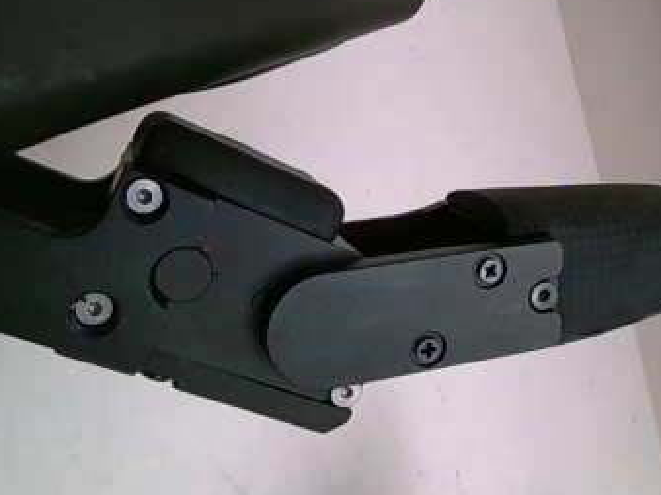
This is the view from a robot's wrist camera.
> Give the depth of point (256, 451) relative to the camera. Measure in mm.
~155 mm
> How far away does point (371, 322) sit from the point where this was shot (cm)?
~7.8 cm
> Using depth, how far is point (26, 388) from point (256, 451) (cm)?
~5.1 cm
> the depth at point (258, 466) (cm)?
~15.5 cm
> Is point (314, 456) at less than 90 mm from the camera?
no
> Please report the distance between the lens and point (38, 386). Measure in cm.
~12.0 cm
